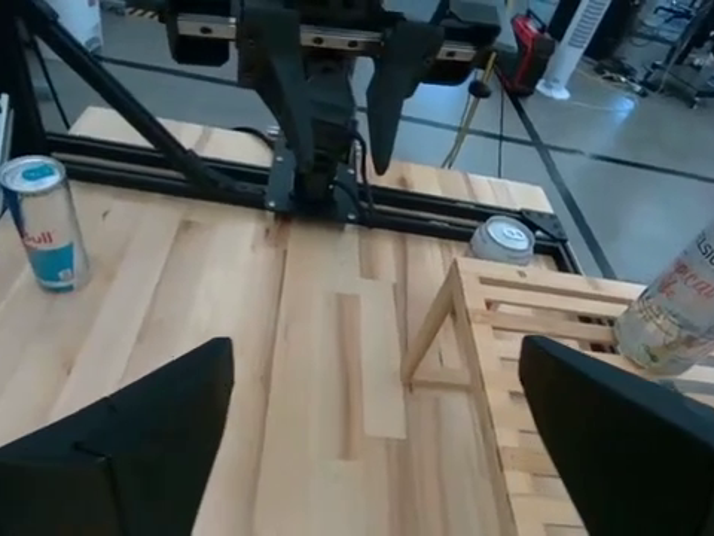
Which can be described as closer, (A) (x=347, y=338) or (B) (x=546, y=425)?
(B) (x=546, y=425)

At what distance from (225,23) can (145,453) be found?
0.789ft

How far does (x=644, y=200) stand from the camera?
9.245ft

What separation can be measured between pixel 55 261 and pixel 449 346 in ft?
1.405

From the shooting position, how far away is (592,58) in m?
4.492

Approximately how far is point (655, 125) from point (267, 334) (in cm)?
413.4

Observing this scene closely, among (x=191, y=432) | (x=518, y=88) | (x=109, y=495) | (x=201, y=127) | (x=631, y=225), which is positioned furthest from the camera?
(x=518, y=88)

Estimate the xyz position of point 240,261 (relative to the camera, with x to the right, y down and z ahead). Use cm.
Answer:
(-14.2, -0.8, 57.7)

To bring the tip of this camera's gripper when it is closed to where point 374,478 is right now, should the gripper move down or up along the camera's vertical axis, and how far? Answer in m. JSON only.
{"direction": "down", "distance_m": 0.171}

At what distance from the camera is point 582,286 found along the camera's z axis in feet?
1.370

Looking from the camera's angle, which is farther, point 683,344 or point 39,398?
point 39,398

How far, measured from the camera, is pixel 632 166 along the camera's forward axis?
3.109 meters

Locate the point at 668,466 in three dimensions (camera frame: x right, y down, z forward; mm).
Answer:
(43, 28, 68)

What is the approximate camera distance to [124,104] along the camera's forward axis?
1.771 feet

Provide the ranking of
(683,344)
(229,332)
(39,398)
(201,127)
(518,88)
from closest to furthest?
(683,344) → (39,398) → (229,332) → (201,127) → (518,88)

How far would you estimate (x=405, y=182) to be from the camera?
2.559 feet

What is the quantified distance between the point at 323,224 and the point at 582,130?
323.3 centimetres

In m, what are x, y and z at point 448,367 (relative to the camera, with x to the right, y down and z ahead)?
(0.101, 0.110, 0.538)

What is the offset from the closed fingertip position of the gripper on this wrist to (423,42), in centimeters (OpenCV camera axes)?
(3.0, -14.0, 14.9)

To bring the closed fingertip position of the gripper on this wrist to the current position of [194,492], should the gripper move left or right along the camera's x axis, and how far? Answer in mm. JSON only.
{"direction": "left", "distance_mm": 34}

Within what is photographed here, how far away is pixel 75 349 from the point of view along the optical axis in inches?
17.58

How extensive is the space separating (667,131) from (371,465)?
4141 mm

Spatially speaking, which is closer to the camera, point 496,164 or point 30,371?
point 30,371

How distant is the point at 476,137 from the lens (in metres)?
2.898

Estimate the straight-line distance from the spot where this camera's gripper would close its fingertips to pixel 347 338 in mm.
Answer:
429

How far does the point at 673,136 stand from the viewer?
3.643 meters

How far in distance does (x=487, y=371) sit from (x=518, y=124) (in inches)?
124.17
